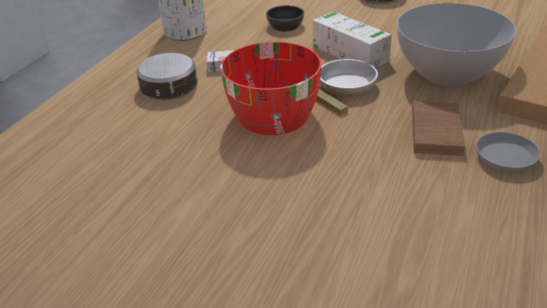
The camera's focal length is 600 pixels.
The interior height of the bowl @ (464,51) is 75 mm.
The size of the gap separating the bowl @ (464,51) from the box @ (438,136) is 42 mm.
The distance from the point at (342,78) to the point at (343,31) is 80 mm.
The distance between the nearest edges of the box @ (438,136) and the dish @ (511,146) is 13 mm.
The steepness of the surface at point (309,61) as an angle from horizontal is 86°.
